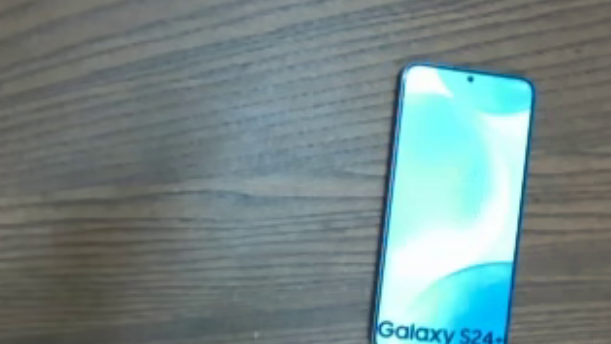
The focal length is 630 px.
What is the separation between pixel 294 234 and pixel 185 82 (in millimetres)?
99

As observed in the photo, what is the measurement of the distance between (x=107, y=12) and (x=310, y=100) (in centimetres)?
11.6

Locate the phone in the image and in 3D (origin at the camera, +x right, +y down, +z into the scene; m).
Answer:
[456, 214], at (0.080, 0.023, 0.348)

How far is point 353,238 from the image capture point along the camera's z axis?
13.60 inches

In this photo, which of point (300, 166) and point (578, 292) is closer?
point (300, 166)

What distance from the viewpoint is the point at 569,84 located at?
0.372 meters

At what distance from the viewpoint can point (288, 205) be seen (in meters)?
0.340

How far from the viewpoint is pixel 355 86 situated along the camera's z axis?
34.9 cm

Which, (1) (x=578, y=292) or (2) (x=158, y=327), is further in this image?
(1) (x=578, y=292)

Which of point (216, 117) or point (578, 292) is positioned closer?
point (216, 117)

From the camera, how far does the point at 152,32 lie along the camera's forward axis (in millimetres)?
331

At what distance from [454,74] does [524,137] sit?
5.2cm

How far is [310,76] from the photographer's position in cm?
34.5

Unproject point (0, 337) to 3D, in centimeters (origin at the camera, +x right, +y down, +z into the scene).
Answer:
(-15.7, 8.5, 30.9)

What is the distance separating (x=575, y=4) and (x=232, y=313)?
259 millimetres

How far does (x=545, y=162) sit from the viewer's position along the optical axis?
0.368 meters

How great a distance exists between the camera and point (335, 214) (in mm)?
344

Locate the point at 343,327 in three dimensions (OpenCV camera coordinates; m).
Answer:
(0.020, 0.085, 0.342)
